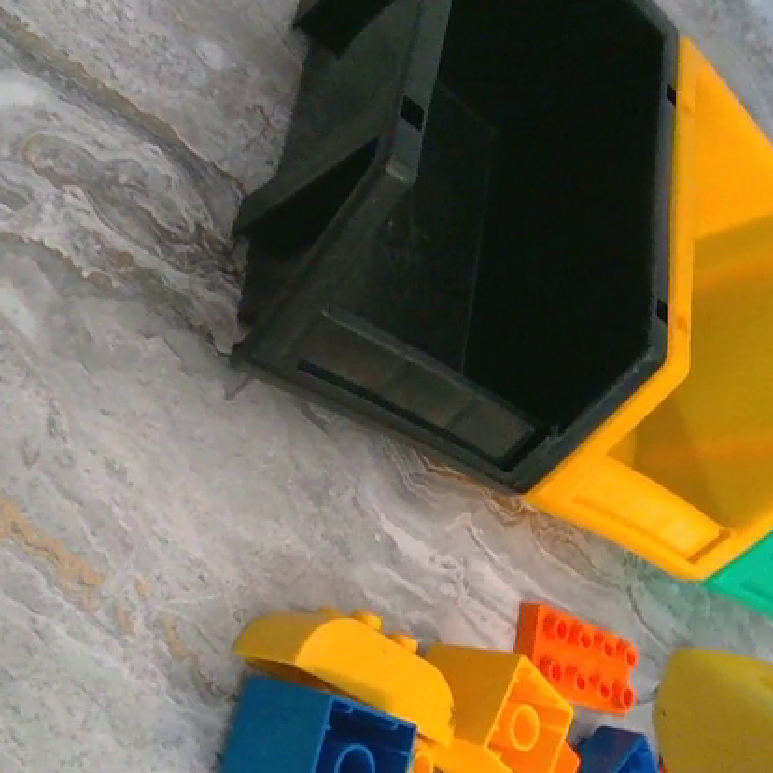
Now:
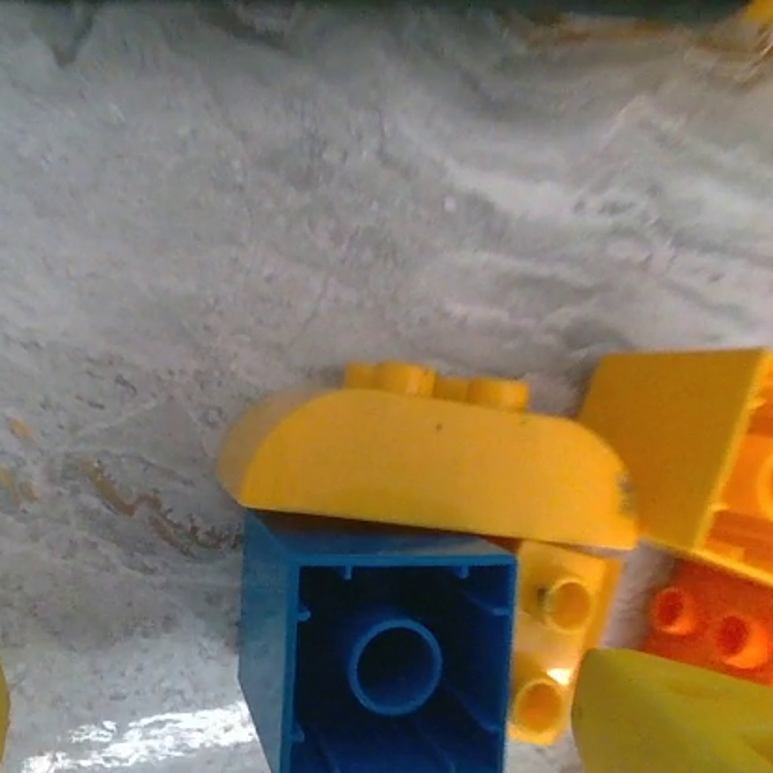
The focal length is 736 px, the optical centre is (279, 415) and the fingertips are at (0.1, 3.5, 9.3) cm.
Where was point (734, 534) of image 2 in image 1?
[498, 746]
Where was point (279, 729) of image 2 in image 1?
out of view
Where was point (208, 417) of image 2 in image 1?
[237, 614]
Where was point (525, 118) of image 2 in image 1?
[418, 505]
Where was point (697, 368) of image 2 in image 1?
[486, 658]
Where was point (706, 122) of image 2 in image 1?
[490, 536]
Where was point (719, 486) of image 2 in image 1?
[497, 717]
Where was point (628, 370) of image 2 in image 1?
[449, 652]
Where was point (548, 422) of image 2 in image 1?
[426, 664]
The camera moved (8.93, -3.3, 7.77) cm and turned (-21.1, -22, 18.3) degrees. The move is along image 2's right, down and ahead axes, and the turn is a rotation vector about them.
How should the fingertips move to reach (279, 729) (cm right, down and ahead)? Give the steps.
Same point in image 1: out of view, so can't triangulate
Estimated depth ≈ 9.5 cm
Right of the camera = (x − centre x) × depth ÷ focal length = (279 − 279) × 9.5 ÷ 736 = 0.0 cm
Down from the camera = (y − centre y) × depth ÷ focal length = (729 − 415) × 9.5 ÷ 736 = 4.1 cm
From the fingertips = (right, down, depth) − fingertips = (0.0, 4.1, 9.5) − (0.1, 3.5, 9.3) = (-0.1, 0.6, 0.2) cm
Would the fingertips close on that exact spot? yes
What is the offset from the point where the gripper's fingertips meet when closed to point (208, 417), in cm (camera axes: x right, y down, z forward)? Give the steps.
Same point in image 1: (237, 614)
Lens distortion: small
Without the rotation = (237, 614) rotated by (21.1, 22, -18.3) degrees = (548, 299)
Disparity in x = 548 − 208 = 340 px
Pixels from centre = 548 − 279 = 269 px
Depth = (focal length × move right − pixels from centre × move ahead) ÷ disparity = (736 × 8.93 − 269 × 7.77) ÷ 340 = (6572.48 − 2090.13) ÷ 340 = 4482.35 ÷ 340 = 13.2 cm
Right of the camera = (x − centre x) × depth ÷ focal length = (208 − 279) × 13.2 ÷ 736 = -1.3 cm
Down from the camera = (y − centre y) × depth ÷ focal length = (417 − 415) × 13.2 ÷ 736 = 0.0 cm
From the fingertips = (right, down, depth) − fingertips = (-1.3, 0.0, 13.2) − (0.1, 3.5, 9.3) = (-1.4, -3.5, 3.9) cm
Would the fingertips close on that exact spot? no
